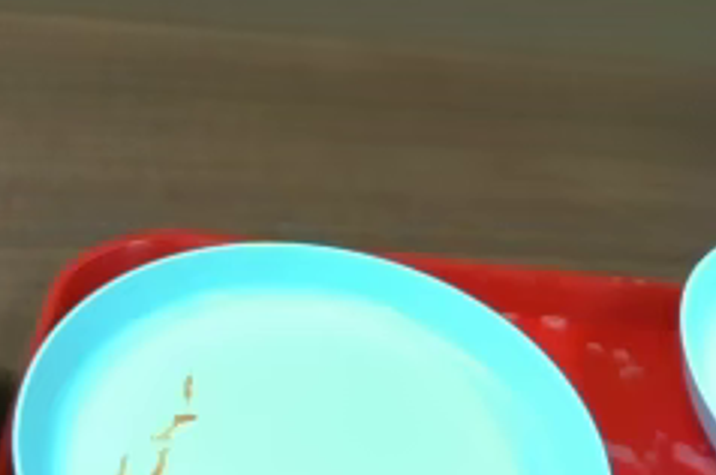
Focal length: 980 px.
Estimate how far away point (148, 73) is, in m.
0.547
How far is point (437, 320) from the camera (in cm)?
36.6
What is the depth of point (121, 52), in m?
0.566
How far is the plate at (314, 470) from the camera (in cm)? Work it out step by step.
Actual size: about 17.9 cm
Edges: (16, 461), (606, 461)
Apparent size = 606 - 16 = 590 px
Distance from the camera = focal length * actual size / apparent size = 980 * 17.9 / 590 = 29.7 cm
